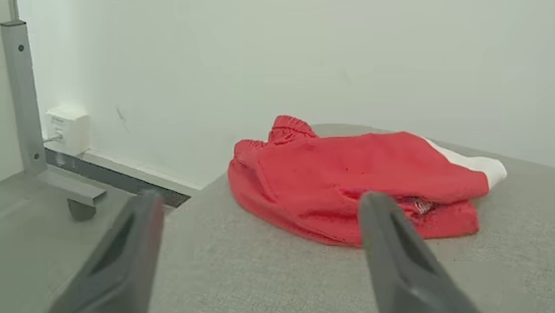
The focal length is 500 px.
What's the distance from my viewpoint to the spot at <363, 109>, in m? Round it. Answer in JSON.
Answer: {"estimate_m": 0.80}
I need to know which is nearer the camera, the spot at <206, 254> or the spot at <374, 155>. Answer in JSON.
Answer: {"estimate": "spot at <206, 254>"}
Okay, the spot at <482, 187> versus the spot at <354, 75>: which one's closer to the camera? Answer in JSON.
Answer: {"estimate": "spot at <482, 187>"}
